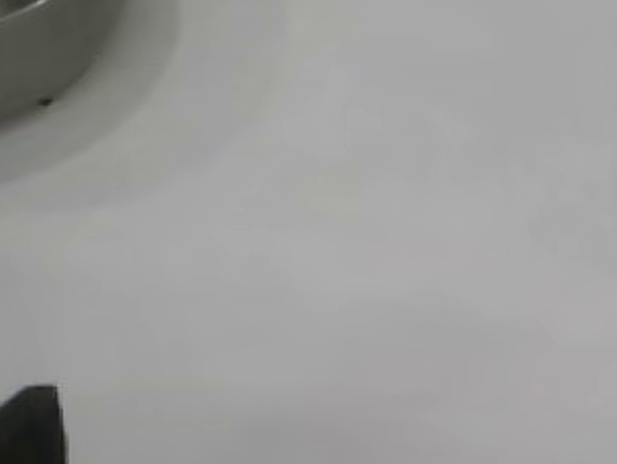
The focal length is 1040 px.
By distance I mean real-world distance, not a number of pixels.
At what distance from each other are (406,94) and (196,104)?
0.088 m

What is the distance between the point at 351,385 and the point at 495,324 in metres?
0.057

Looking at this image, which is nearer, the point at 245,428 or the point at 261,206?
the point at 245,428

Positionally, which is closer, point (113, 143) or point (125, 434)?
point (125, 434)

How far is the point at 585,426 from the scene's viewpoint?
34.2 cm

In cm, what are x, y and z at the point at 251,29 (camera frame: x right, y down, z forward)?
(-2.5, -9.0, 46.4)

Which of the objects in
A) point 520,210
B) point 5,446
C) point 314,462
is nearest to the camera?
point 5,446

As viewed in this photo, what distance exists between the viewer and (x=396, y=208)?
400 mm

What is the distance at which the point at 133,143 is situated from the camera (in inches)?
16.54

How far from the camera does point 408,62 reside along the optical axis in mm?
451

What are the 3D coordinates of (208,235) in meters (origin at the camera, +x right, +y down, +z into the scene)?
(-0.037, 0.001, 0.392)

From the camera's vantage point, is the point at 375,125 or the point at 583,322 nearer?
the point at 583,322

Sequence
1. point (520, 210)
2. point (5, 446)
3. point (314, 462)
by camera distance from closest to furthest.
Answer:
point (5, 446)
point (314, 462)
point (520, 210)

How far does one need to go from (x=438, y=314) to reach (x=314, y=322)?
4.4 cm

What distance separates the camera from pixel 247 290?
1.233 feet

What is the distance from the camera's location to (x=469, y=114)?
0.431 m

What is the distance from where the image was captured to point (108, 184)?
0.407 meters

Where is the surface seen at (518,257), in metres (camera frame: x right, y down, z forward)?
(0.078, 0.010, 0.385)

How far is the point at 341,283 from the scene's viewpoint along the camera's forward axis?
1.237 ft

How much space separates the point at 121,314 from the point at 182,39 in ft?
0.476

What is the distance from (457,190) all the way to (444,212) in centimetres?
1.3

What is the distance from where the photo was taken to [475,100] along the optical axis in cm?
43.7
